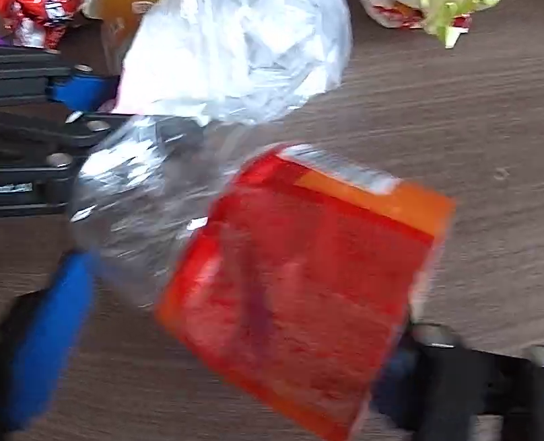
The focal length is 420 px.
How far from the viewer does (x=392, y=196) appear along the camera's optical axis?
0.338 ft

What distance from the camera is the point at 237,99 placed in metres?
0.162

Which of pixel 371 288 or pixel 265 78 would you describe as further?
pixel 265 78

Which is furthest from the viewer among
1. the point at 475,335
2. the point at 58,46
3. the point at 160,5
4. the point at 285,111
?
the point at 58,46

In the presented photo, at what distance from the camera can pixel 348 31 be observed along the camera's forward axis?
0.534ft

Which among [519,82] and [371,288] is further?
[519,82]

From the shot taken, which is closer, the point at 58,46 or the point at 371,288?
the point at 371,288

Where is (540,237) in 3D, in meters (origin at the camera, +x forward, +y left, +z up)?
(0.123, -0.095, -0.010)

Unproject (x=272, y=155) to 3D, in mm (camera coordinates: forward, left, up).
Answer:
(122, 0, 19)

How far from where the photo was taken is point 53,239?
17.3cm

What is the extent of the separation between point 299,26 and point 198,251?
0.098 meters

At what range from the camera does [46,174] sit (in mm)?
110

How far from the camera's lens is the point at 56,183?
114 millimetres

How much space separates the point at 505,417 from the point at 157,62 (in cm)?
16.5

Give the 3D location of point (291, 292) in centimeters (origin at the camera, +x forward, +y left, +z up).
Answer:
(9.1, -0.5, -1.6)

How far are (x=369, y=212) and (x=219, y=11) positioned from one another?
98mm

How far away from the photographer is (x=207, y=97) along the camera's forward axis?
0.522 feet

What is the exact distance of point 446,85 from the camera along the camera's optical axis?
167mm

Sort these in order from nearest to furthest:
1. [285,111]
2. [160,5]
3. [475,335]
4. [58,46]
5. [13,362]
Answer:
[13,362]
[475,335]
[160,5]
[285,111]
[58,46]

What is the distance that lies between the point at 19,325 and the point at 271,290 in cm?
5.8

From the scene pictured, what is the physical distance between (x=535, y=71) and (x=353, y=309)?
0.156 metres

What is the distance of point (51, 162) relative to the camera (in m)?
0.112

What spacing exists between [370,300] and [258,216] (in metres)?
0.035
